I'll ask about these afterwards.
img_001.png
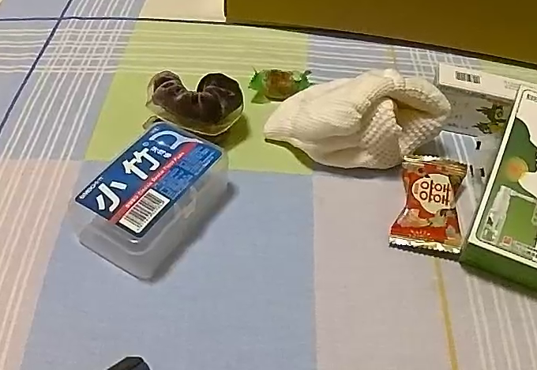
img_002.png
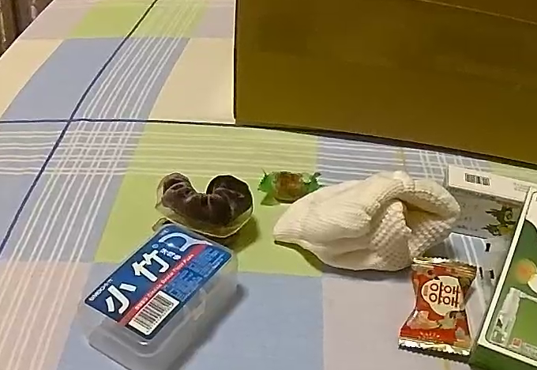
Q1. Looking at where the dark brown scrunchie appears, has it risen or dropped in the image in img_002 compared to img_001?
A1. dropped

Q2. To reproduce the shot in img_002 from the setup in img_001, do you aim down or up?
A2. up

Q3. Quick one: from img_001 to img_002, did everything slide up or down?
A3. down

